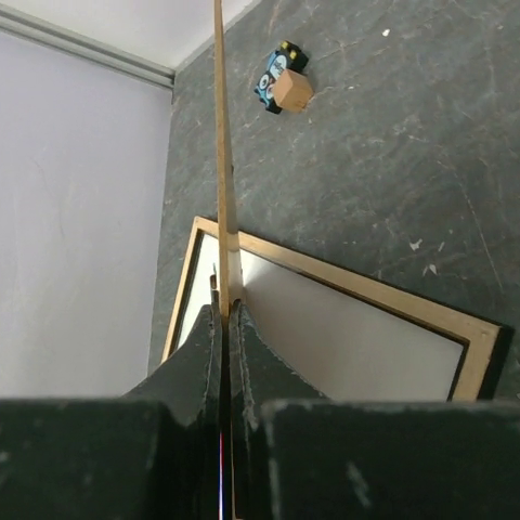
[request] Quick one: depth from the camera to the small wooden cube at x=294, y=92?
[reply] 49.1 cm
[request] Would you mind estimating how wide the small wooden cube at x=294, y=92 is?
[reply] 3.9 cm
